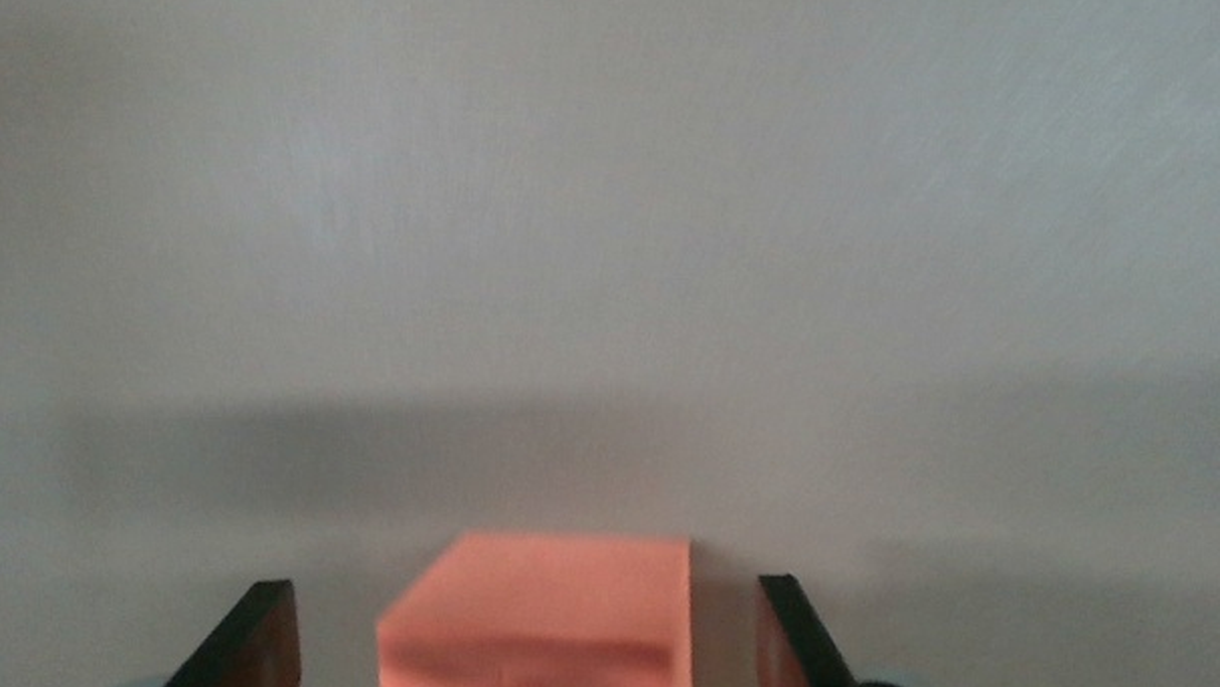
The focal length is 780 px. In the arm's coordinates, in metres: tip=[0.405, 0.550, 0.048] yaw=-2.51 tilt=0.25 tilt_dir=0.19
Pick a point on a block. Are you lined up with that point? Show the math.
Block: pixel (538, 651)
Going straight down, the gripper lands at: (557, 551)
Offset right in the picture ≈ 0.007 m (measured in the arm's xy plane; from this camera angle, the point appears left of the landing spot)
Offset up in the picture ≈ -0.006 m
Picture right, in the arm's axes = (cos(yaw), sin(yaw)) = (cos(-2.51), sin(-2.51)) = (-0.807, -0.590)
Picture up, in the arm's axes = (-sin(yaw), cos(yaw)) = (0.590, -0.807)
Move = offset right × picture right + offset up × picture up = 0.007 × (-0.807, -0.590) + (-0.006) × (0.590, -0.807) = (-0.009, 0.001) m
Goal = tip + move = (0.405, 0.550) + (-0.009, 0.001) = (0.396, 0.551) m
Length of the move = √((-0.009)² + 0.001²) = 0.009 m
Lined up (within 0.02 m)? 0.009 < 0.02, so yes
